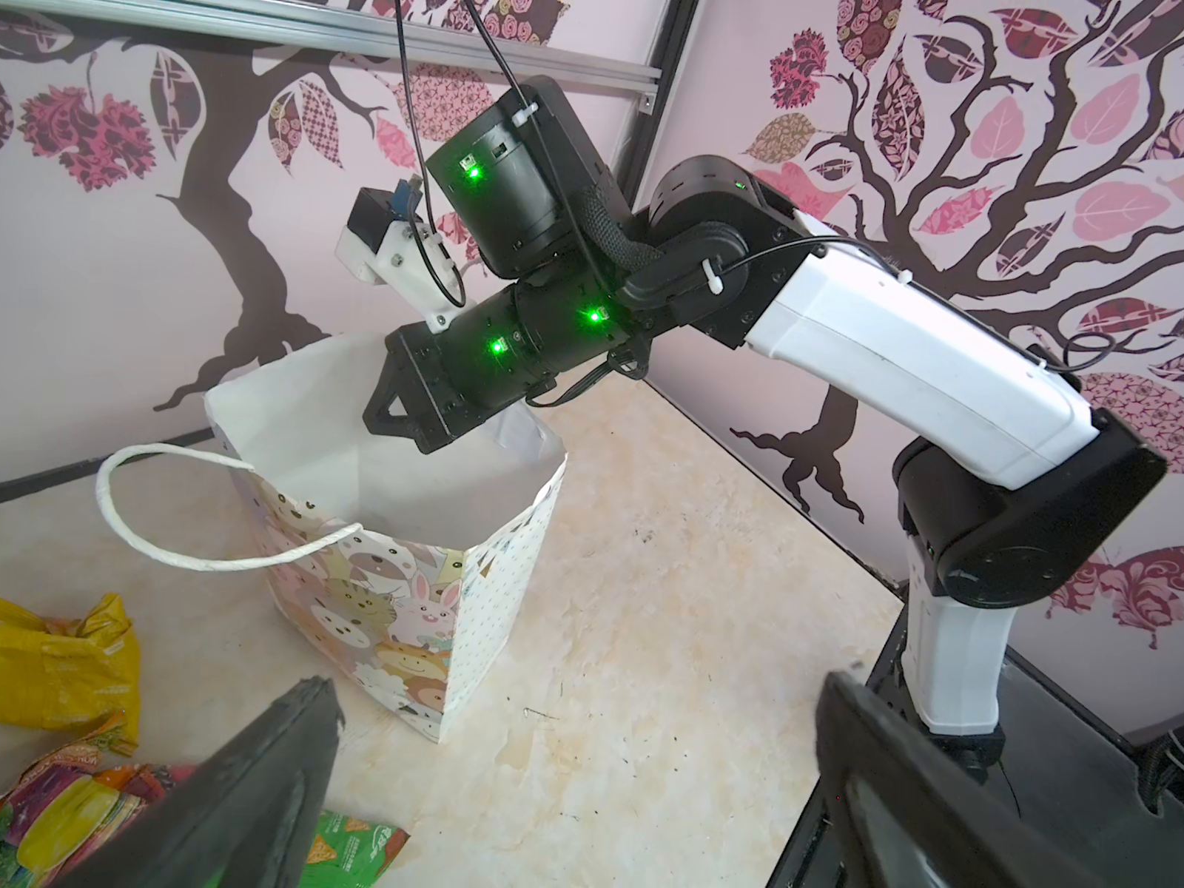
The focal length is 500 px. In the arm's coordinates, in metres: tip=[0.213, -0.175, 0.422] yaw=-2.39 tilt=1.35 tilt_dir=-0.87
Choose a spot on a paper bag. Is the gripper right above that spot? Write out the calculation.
Paper bag: at (421, 600)
Where the gripper would land: below the image
Gap right in the image ≈ -0.049 m
Gap up in the image ≈ 0.138 m
Image right, in the arm's axes = (cos(yaw), sin(yaw)) = (cos(-2.39), sin(-2.39)) = (-0.731, -0.683)
Image up, in the arm's axes = (-sin(yaw), cos(yaw)) = (0.683, -0.731)
Move = gap right × image right + gap up × image up = -0.049 × (-0.731, -0.683) + 0.138 × (0.683, -0.731) = (0.130, -0.067) m
Target = tip + move = (0.213, -0.175) + (0.130, -0.067) = (0.343, -0.242) m
Length of the move = √(0.130² + (-0.067)²) = 0.146 m
Lined up (within 0.02 m)? 0.146 ≥ 0.02, so no
